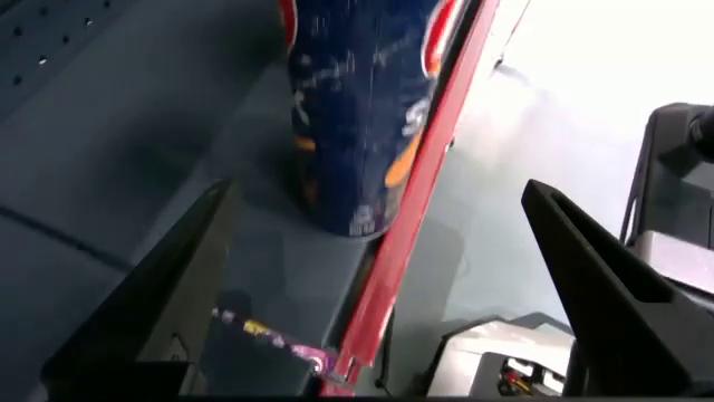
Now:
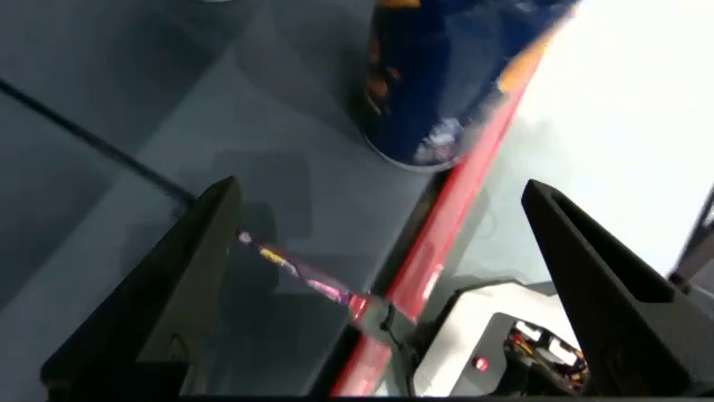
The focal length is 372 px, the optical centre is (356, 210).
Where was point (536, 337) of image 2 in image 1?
[529, 373]
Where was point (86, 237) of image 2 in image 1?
hidden
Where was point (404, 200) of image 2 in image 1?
[348, 265]
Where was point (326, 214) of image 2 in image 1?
[286, 286]
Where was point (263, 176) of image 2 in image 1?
[234, 262]
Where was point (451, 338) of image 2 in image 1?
[445, 384]
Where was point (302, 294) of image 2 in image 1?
[273, 354]
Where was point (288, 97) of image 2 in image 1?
[249, 196]
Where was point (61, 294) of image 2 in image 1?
hidden
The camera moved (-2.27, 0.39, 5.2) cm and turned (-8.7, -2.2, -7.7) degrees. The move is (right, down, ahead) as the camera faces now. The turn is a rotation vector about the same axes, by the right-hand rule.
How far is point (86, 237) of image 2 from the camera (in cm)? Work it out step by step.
Same point in image 1: hidden, so can't triangulate
Depth by eye ≈ 17.7 cm
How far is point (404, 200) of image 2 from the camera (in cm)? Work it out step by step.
Same point in image 1: (348, 265)
Lens distortion: small
With the camera's turn undone = (348, 265) rotated by (8.7, 2.2, 7.7) degrees = (359, 208)
Shift in x = 359 − 404 = -45 px
Pixels from centre = 359 − 356 = 3 px
Depth = (focal length × move right − pixels from centre × move ahead) ÷ shift = (372 × (-2.27) − 3 × 5.2) ÷ (-45) = (-844.44 − 15.6) ÷ (-45) = -860.04 ÷ (-45) = 19.1 cm
